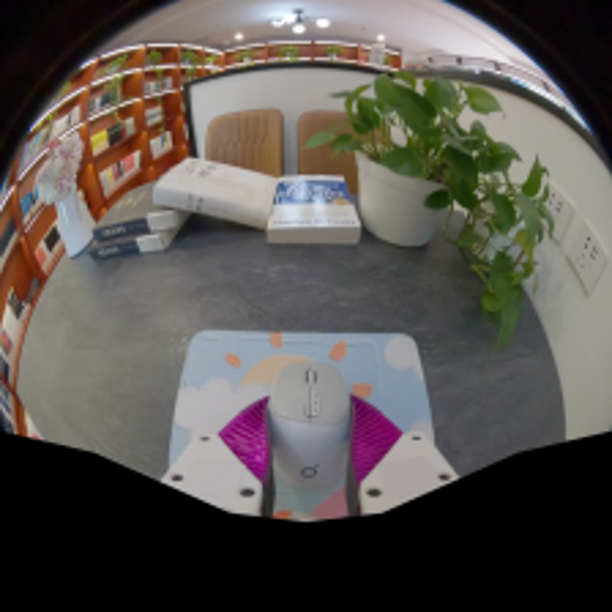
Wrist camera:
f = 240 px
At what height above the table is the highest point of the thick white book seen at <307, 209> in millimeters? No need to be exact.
roughly 34 mm
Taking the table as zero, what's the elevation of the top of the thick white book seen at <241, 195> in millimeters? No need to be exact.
roughly 104 mm
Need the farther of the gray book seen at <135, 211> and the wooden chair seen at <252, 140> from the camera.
the wooden chair
